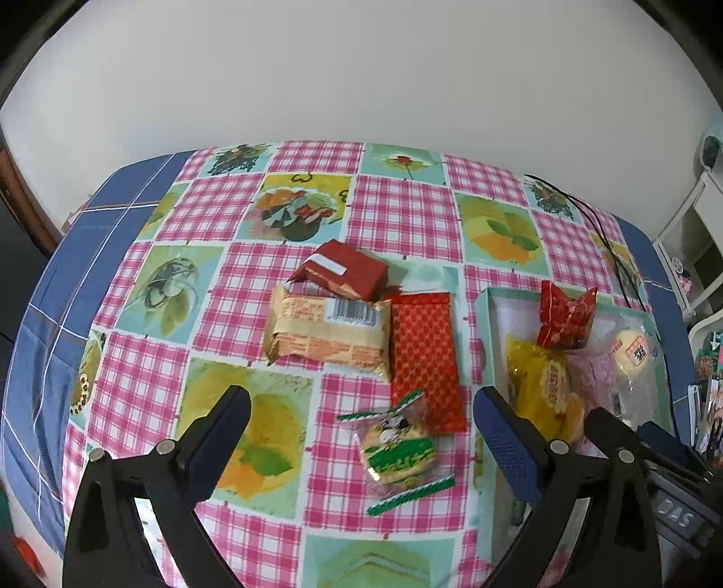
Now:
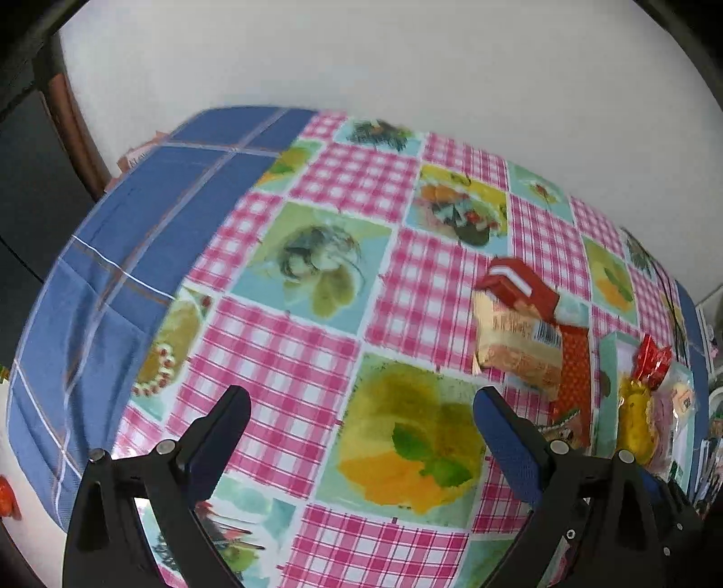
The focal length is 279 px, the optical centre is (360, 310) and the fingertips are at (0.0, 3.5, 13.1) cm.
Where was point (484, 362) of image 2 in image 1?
[277, 351]
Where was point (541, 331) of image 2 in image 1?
[338, 310]
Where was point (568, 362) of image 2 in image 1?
[411, 337]
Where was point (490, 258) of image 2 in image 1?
[316, 248]
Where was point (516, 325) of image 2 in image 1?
[300, 309]
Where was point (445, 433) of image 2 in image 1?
[259, 423]
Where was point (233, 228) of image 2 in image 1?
[120, 277]
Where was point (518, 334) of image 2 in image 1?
[304, 318]
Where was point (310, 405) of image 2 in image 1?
[159, 405]
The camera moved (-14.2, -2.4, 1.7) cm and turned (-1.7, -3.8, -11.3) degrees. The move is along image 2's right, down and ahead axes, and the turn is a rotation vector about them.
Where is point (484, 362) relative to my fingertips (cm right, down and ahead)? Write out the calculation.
In image 1: (277, 351)
Lens distortion: too large to triangulate
Depth by eye ≈ 18.1 cm
Right of the camera ≈ 8.8 cm
Down from the camera ≈ 3.6 cm
Offset = (right, down, depth) - fingertips = (8.8, 3.6, 18.1) - (0.0, 3.5, 13.1) = (8.8, 0.1, 5.0) cm
Would the fingertips close on that exact spot? no
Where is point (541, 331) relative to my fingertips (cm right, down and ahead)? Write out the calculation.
In image 1: (338, 310)
Lens distortion: too large to triangulate
Depth by eye ≈ 18.4 cm
Right of the camera ≈ 14.1 cm
Down from the camera ≈ 1.6 cm
Offset = (right, down, depth) - fingertips = (14.1, 1.6, 18.4) - (0.0, 3.5, 13.1) = (14.1, -1.9, 5.3) cm
Would the fingertips close on that exact spot? no
